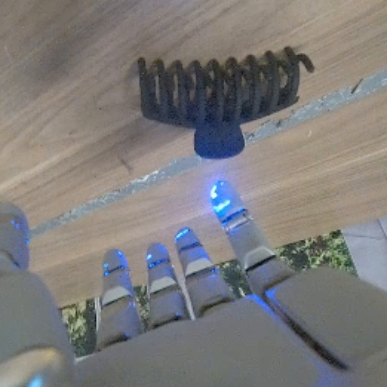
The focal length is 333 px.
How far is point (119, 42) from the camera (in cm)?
20.9
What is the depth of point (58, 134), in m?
0.271
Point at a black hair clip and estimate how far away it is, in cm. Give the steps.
Location: (214, 88)
Edge pixels: (142, 111), (297, 99)
Size in the image = √((297 − 142)² + (111 − 99)²) = 155 px
Physical size ≈ 10.5 cm
Depth = focal length × physical size ÷ size in the image = 333 × 10.5 ÷ 155 = 22.6 cm
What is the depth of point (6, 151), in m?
0.285
